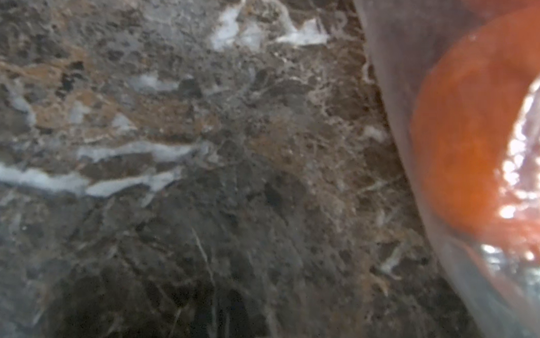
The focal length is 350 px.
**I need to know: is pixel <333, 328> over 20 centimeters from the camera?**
No.

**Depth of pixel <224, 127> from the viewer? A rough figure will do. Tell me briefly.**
Somewhere near 11 centimeters.

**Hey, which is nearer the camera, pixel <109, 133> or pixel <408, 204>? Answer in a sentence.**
Pixel <109, 133> is nearer.

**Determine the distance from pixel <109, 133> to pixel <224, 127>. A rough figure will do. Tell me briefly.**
Around 4 centimeters, point to point.

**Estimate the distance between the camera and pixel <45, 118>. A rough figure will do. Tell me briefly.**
Roughly 9 centimeters from the viewpoint.

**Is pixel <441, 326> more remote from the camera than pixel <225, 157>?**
Yes.

